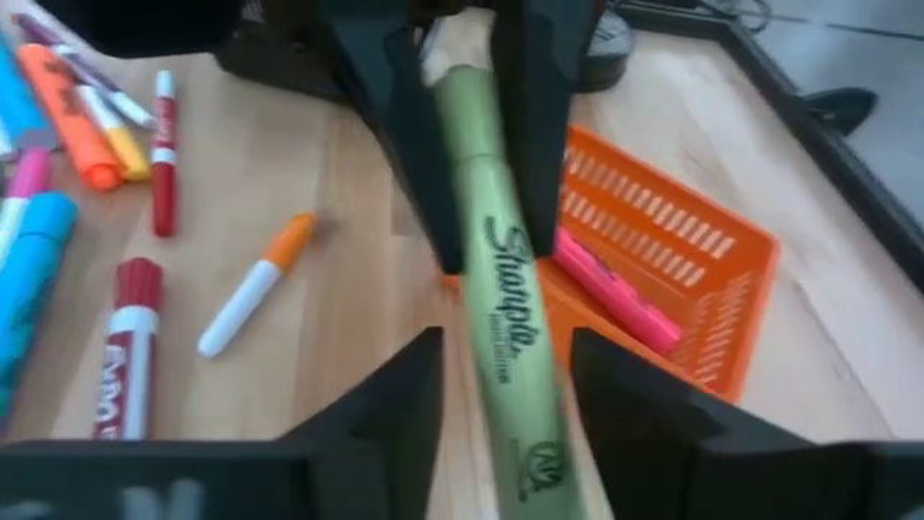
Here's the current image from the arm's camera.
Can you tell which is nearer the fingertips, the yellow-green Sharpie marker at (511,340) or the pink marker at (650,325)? the yellow-green Sharpie marker
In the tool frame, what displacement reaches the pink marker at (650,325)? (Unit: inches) right 3.4 inches, then down 2.4 inches, then forward 4.8 inches
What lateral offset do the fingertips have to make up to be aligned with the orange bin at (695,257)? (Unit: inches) right 4.7 inches
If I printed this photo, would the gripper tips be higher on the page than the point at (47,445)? yes
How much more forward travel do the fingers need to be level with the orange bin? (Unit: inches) 5.9 inches
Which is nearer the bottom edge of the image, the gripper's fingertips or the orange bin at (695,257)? the gripper's fingertips
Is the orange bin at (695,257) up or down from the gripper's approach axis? down
